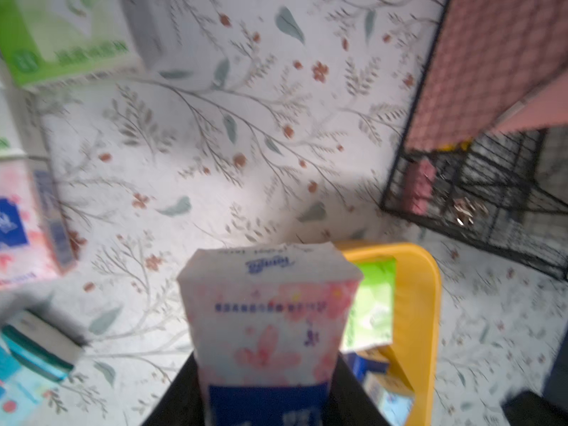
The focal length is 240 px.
Is point (31, 285) at less than 10 cm from the camera? Reply YES or NO. NO
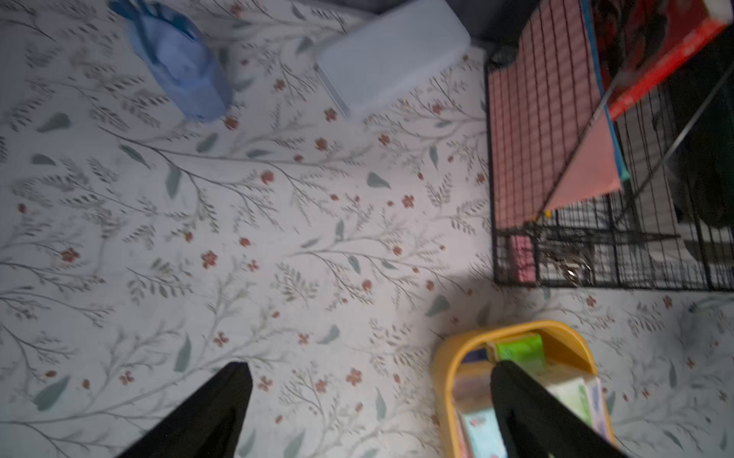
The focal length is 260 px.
Is point (71, 417) at less than 40 cm from the camera? Reply YES or NO. YES
